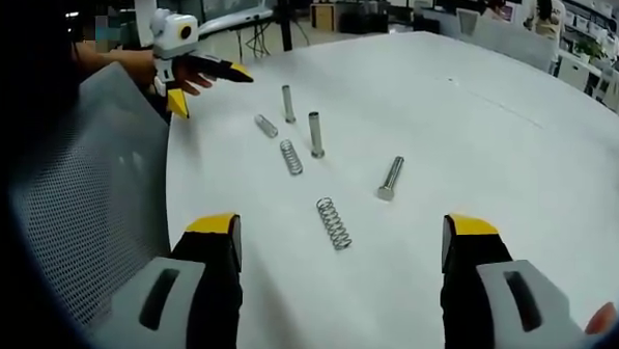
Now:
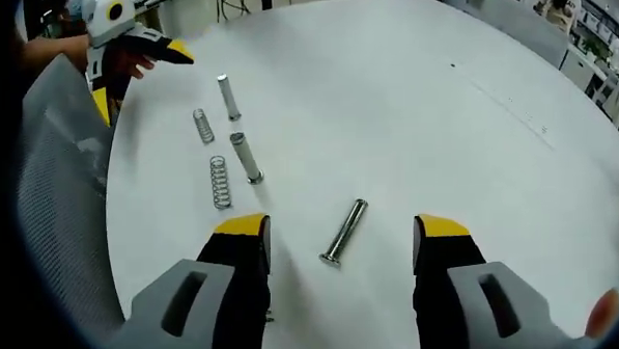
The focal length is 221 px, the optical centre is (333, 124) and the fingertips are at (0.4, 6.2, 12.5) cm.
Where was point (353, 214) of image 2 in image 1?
[396, 164]
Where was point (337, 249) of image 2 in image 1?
[388, 184]
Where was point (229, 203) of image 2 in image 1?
[301, 170]
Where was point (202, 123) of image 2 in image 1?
[265, 124]
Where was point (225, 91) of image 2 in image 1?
[286, 97]
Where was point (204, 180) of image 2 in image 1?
[276, 159]
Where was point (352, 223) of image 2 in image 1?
[395, 169]
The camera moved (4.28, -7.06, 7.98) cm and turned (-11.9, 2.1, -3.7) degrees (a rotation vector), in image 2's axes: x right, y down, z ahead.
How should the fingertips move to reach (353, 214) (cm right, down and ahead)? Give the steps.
In image 1: (396, 164)
Lens distortion: small
Without the rotation = (396, 164) rotated by (11.9, -2.1, 3.7) degrees = (385, 121)
Parallax in y = 121 - 214 = -93 px
Pixels from centre = 121 - 124 = -3 px
Depth = (focal length * move down - pixels from centre * move ahead) / parallax = (221 * (-7.06) - (-3) * 7.98) / (-93) = (-1560.26 - (-23.94)) / (-93) = -1536.32 / (-93) = 16.5 cm
Right of the camera ~ 1.6 cm
Down from the camera ~ 7.2 cm
Offset = (right, down, depth) - fingertips = (1.6, 7.2, 16.5) - (0.4, 6.2, 12.5) = (1.2, 1.0, 4.0) cm
Between the fingers? no
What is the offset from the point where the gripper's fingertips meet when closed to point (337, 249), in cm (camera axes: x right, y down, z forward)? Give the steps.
In image 1: (388, 184)
Lens distortion: too large to triangulate
Depth by eye ~ 14.4 cm
Right of the camera ~ 0.3 cm
Down from the camera ~ 9.2 cm
Offset = (right, down, depth) - fingertips = (0.3, 9.2, 14.4) - (0.4, 6.2, 12.5) = (-0.1, 3.0, 1.9) cm
Between the fingers? no
